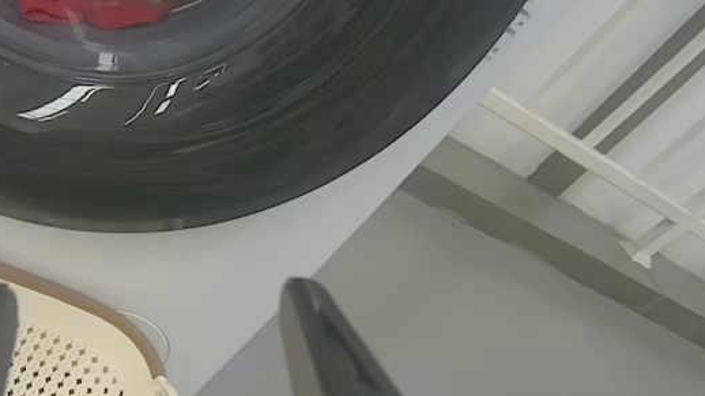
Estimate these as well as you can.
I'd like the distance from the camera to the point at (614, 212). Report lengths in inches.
Roughly 72.3 in
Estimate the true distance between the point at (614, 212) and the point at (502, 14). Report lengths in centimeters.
Roughly 154.6 cm
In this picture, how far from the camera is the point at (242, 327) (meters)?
Roughly 0.574 m
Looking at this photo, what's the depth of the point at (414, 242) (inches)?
Roughly 52.0 in
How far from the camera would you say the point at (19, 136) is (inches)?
Roughly 14.6 in
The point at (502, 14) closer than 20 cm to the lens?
No
